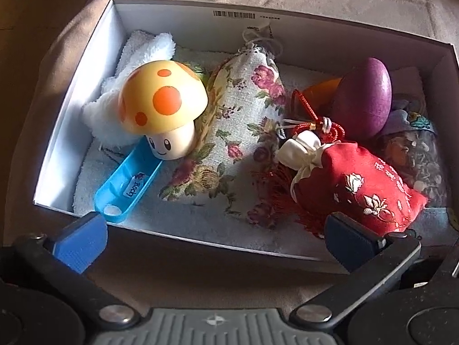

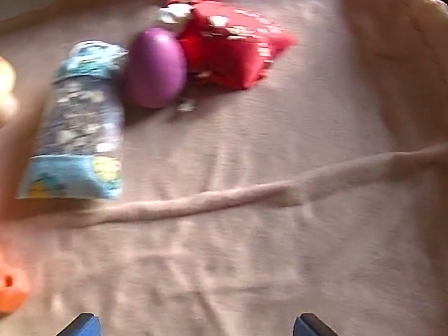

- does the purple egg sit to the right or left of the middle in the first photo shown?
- Right.
